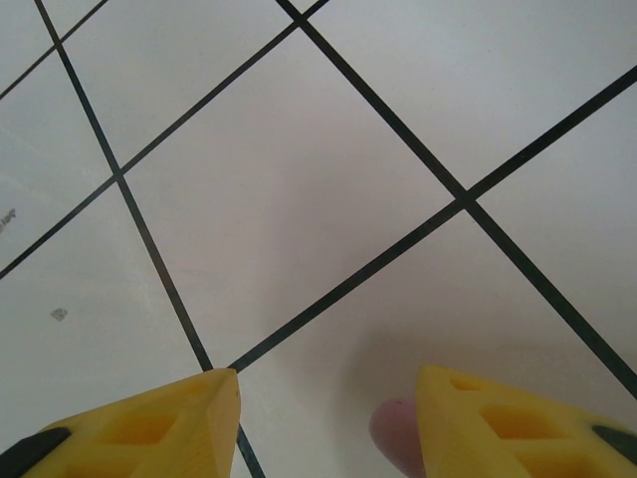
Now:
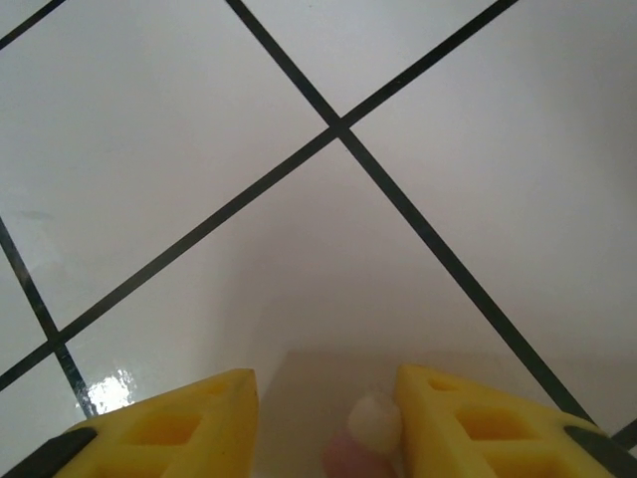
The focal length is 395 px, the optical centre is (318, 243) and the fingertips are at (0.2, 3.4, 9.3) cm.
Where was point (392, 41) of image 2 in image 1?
[516, 114]
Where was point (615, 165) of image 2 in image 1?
out of view
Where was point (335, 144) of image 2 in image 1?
[462, 215]
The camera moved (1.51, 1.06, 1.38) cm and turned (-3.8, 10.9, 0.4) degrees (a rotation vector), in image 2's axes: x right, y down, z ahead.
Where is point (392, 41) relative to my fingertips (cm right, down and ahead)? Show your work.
In image 1: (516, 114)
Lens distortion: small
Without the rotation = (516, 114) rotated by (3.8, -10.9, -0.4) degrees = (432, 94)
Shift in y = 94 - 41 = 53 px
Pixels from centre = 94 - 243 = -149 px
Depth = (focal length * move down - pixels from centre * move ahead) / shift = (395 * 1.06 - (-149) * 1.38) / 53 = (418.7 - (-205.62)) / 53 = 624.32 / 53 = 11.8 cm
Right of the camera = (x - centre x) * depth / focal length = (392 - 318) * 11.8 / 395 = 2.2 cm
Down from the camera = (y - centre y) * depth / focal length = (41 - 243) * 11.8 / 395 = -6.0 cm
Offset = (right, down, depth) - fingertips = (2.2, -6.0, 11.8) - (0.2, 3.4, 9.3) = (2.0, -9.4, 2.5) cm
Is that point where the fingertips would close? no
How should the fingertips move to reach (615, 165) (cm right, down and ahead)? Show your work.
In image 1: out of view, so can't triangulate
Estimated depth ~ 9.5 cm
Right of the camera ~ 7.3 cm
Down from the camera ~ -1.9 cm
Offset = (right, down, depth) - fingertips = (7.3, -1.9, 9.5) - (0.2, 3.4, 9.3) = (7.1, -5.3, 0.2) cm
Is that point where the fingertips would close? no
